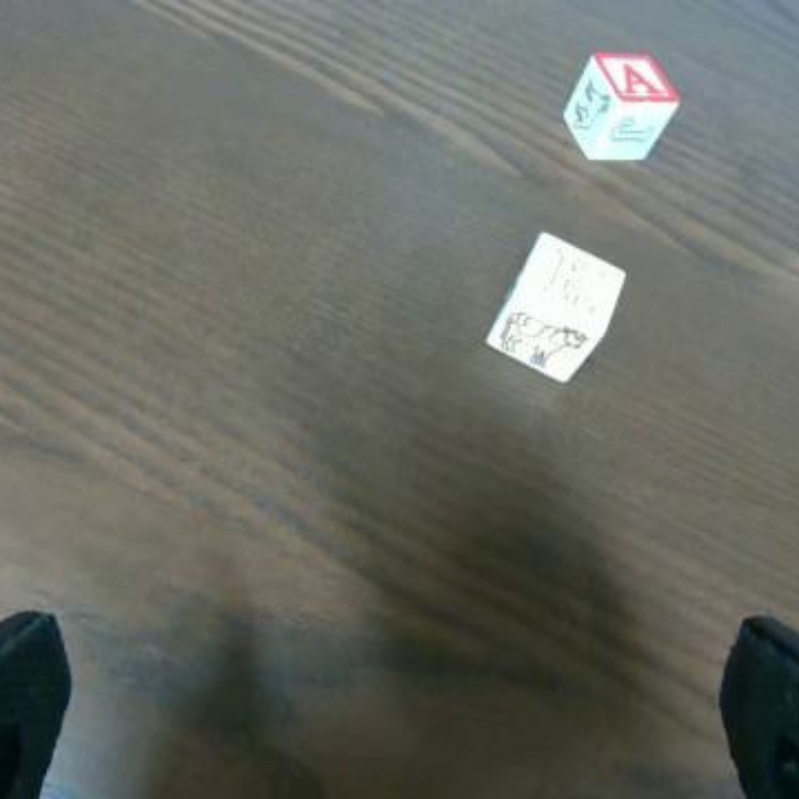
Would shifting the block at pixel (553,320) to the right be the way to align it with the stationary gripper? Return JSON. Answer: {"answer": false}
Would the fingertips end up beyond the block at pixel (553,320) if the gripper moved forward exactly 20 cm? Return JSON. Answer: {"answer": true}
